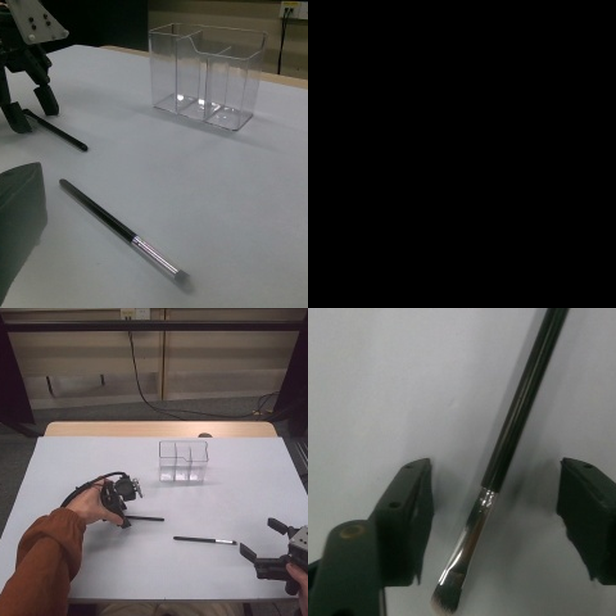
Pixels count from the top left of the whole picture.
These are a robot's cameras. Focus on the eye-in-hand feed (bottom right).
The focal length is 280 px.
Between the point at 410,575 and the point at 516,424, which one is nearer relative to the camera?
the point at 410,575

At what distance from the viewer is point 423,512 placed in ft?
0.263

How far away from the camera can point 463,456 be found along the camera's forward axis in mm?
105

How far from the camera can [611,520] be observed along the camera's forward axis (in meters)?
0.063

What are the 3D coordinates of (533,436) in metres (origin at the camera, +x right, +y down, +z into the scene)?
(0.027, -0.009, 0.104)

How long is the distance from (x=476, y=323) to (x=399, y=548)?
0.082 metres

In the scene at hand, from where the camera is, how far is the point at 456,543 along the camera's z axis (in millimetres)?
108

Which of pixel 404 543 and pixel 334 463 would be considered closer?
pixel 404 543

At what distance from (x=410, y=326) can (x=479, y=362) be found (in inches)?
1.12

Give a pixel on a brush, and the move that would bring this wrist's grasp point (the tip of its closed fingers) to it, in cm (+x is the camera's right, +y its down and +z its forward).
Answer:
(499,467), offset (0.1, -0.6, -1.3)

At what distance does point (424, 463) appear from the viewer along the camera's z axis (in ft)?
0.313

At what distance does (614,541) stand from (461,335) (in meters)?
0.084

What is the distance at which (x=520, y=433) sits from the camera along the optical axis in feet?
0.334

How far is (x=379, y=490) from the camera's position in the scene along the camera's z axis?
107mm

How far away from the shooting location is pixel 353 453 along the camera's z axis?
0.106 meters

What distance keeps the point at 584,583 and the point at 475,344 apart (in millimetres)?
101

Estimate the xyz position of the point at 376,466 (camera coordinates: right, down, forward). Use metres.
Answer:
(-0.032, 0.002, 0.106)
